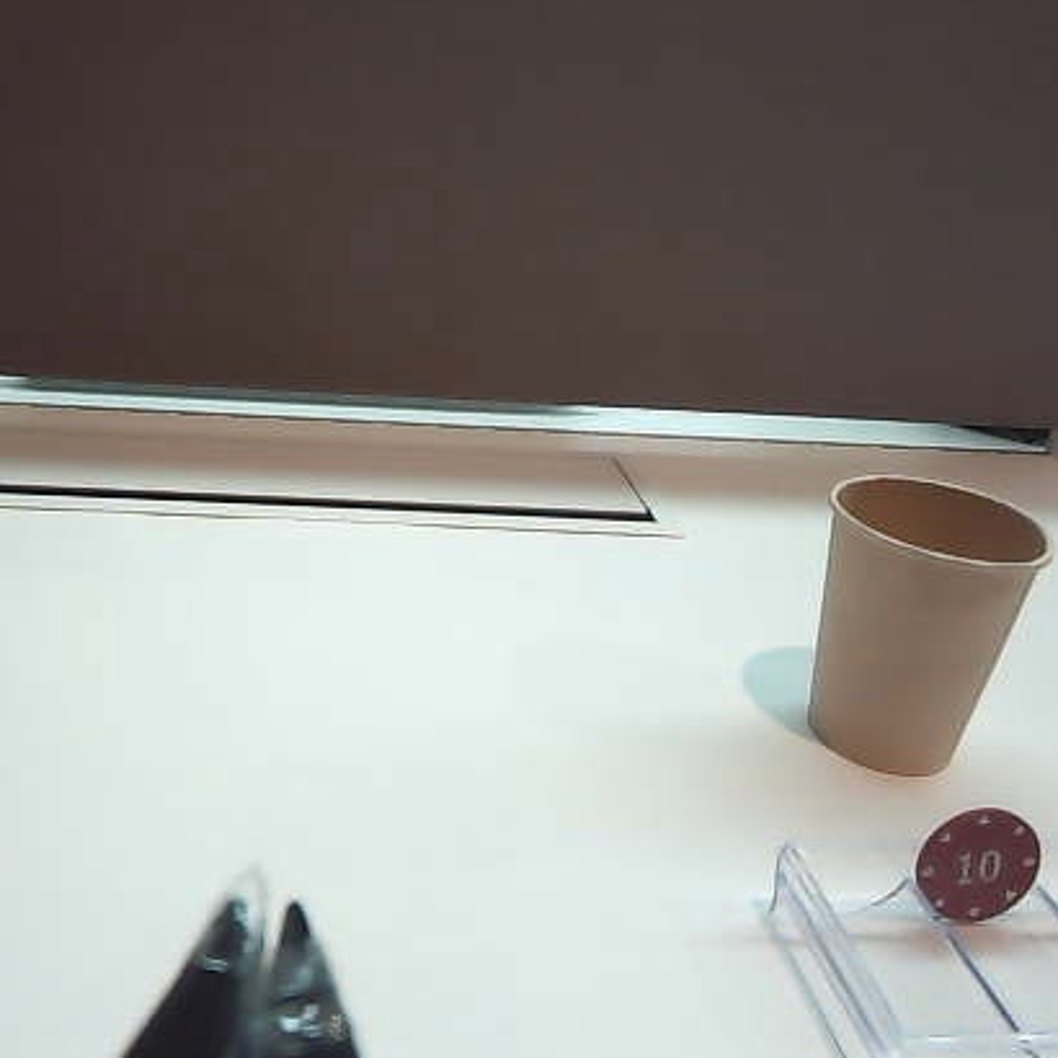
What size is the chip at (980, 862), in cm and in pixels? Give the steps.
True size ≈ 3.8 cm
Opposite edges: (926, 899), (1032, 829)
Size in the image = √((1032 − 926)² + (899 − 829)²) = 127 px
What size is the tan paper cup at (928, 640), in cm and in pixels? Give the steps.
True size ≈ 10.9 cm
Opposite edges: (914, 772), (945, 485)
Size in the image = √((945 − 914)² + (772 − 485)²) = 289 px
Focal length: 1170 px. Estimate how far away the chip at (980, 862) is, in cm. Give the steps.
Depth = focal length × true size / size in the image = 1170 × 3.8 / 127 = 35.0 cm
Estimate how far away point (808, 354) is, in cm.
72.4
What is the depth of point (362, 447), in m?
0.696
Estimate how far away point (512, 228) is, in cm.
68.0
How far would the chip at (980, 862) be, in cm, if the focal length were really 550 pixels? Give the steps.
Depth = focal length × true size / size in the image = 550 × 3.8 / 127 = 16.5 cm
